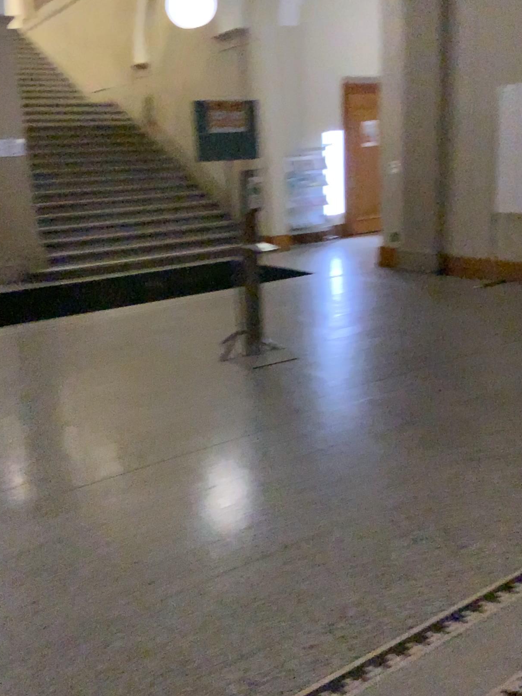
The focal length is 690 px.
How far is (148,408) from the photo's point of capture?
4.13 m

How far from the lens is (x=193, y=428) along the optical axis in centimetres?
379

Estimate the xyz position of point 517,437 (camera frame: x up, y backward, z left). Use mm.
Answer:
(-449, -3454, -1279)

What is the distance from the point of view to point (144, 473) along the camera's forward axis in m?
3.26

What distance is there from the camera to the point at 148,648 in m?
2.07

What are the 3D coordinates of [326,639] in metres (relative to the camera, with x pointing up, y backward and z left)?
(-0.87, -2.07, -0.20)

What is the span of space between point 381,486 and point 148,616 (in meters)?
1.23

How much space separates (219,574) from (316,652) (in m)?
0.52

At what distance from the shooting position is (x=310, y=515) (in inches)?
111

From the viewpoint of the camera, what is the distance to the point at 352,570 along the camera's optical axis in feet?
7.91

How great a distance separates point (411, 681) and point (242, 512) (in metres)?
1.11

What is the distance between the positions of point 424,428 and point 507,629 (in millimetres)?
1654

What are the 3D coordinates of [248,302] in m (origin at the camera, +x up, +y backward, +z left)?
(0.33, -4.98, 0.09)

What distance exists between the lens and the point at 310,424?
12.3 ft

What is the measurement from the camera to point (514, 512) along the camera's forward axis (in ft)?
8.98

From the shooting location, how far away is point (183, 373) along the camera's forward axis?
478 centimetres
